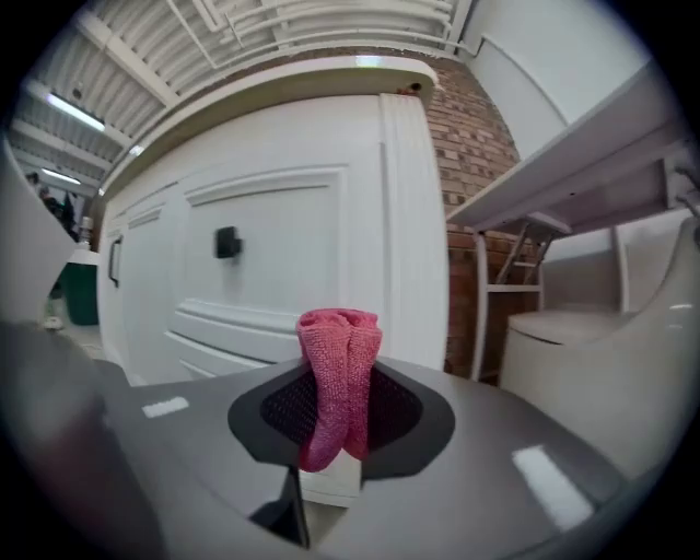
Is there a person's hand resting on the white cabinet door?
No, there isn't.
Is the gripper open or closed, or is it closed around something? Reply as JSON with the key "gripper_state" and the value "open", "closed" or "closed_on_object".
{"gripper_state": "closed_on_object"}
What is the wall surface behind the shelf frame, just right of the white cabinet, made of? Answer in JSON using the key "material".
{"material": "brick"}
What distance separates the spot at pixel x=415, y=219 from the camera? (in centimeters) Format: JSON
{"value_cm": 13.5}
